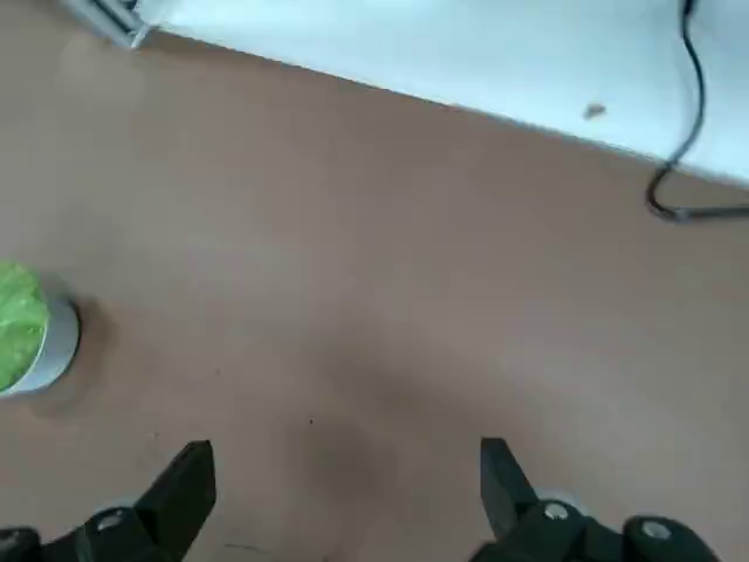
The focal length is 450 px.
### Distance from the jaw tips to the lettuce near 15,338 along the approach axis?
~272 mm

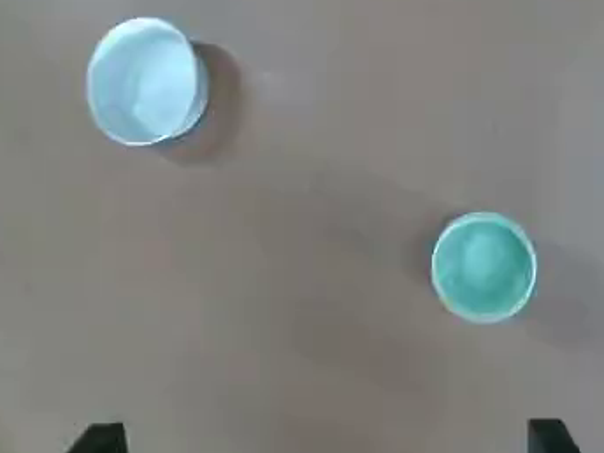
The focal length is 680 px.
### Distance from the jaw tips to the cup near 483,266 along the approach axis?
~399 mm

